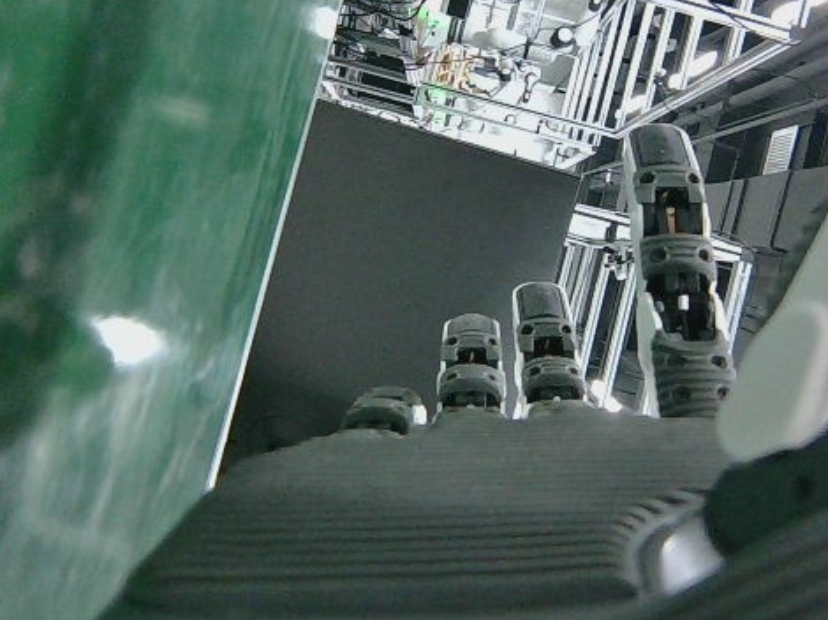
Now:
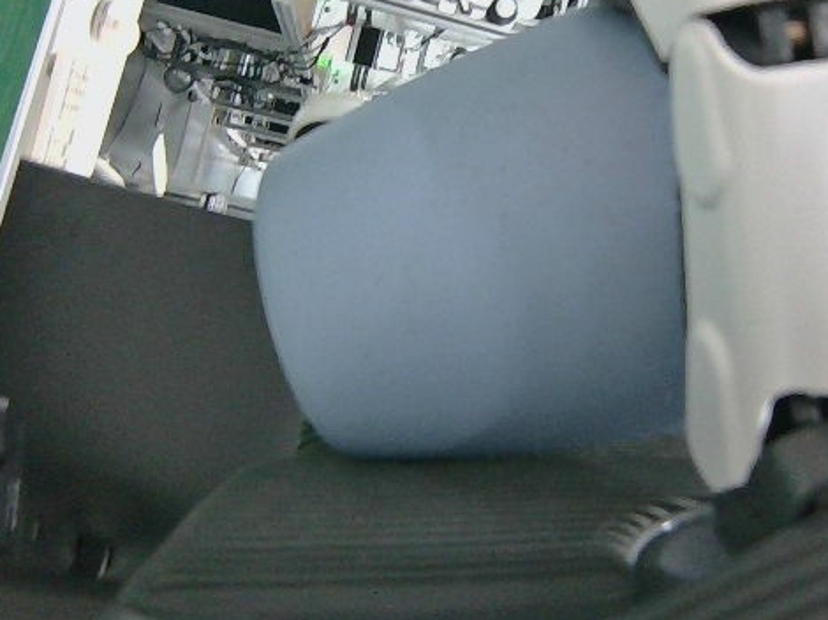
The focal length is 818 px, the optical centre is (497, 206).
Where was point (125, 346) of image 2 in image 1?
[322, 258]
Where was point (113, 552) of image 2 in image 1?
hidden
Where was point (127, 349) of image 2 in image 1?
[324, 261]
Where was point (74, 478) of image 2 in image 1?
[265, 387]
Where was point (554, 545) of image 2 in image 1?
on the gripper
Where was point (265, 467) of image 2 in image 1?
on the gripper
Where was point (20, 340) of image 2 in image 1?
hidden
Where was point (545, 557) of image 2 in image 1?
on the gripper
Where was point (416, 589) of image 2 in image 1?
on the gripper
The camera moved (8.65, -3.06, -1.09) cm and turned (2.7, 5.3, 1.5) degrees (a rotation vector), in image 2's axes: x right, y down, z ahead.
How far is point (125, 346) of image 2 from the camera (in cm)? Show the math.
Same point in image 1: (322, 258)
Lens distortion: small
Without the rotation = (322, 258) rotated by (-2.7, -5.3, -1.5) degrees = (242, 304)
Disparity in x = 242 - 125 = 117 px
Pixels from centre = 242 - 497 = -255 px
Depth = (focal length * move right - pixels from centre * move ahead) / disparity = (818 * 8.65 - (-255) * (-1.09)) / 117 = (7075.7 - 277.95) / 117 = 6797.75 / 117 = 58.1 cm
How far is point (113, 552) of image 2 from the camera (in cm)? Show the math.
Same point in image 1: hidden, so can't triangulate
Estimated depth ~ 62.0 cm
